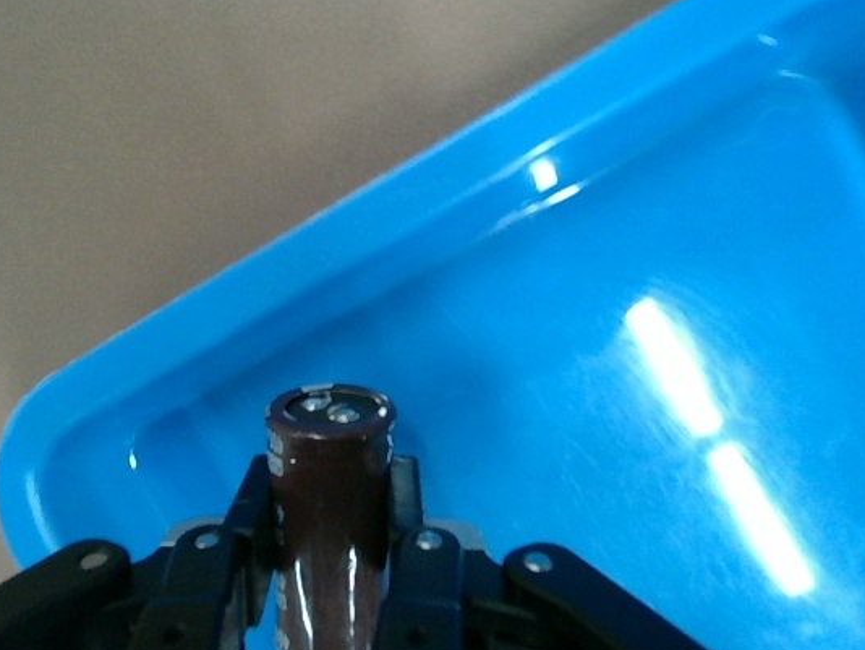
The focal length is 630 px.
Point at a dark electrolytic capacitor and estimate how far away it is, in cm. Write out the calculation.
Location: (329, 456)
Opposite edges: (277, 521), (386, 521)
Apparent size = 386 - 277 = 109 px
Physical size ~ 2.3 cm
Distance = focal length * physical size / apparent size = 630 * 2.3 / 109 = 13.3 cm
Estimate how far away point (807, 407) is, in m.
0.159
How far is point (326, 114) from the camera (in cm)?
17.3
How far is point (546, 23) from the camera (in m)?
0.162
